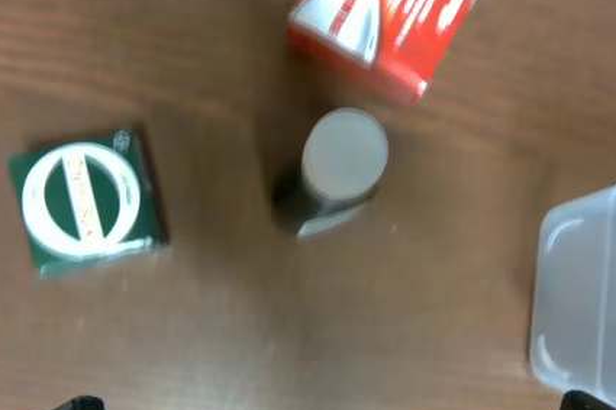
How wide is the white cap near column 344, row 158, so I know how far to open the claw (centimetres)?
Around 2.9 cm.
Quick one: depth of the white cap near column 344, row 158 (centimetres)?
Around 17.1 cm.
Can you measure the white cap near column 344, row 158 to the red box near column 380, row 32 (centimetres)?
Around 12.6 cm.
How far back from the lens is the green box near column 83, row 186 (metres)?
Around 0.237 m.
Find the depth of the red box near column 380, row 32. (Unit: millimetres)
Around 259 mm.
